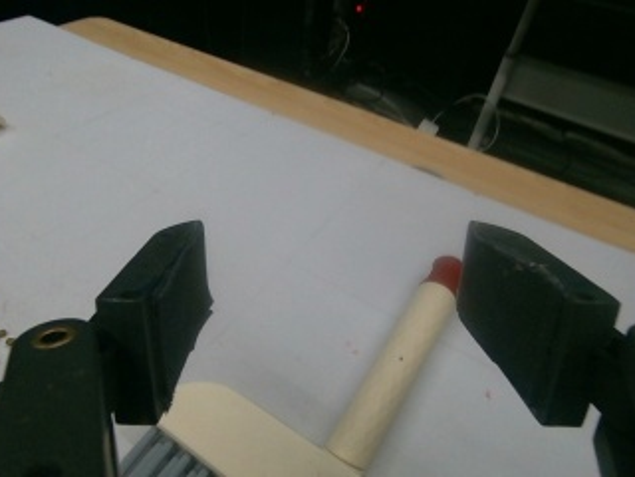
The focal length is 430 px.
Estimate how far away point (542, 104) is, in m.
1.436
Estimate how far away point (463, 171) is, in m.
0.395
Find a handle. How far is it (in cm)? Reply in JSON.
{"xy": [360, 432], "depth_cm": 20.3}
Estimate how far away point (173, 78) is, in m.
0.454
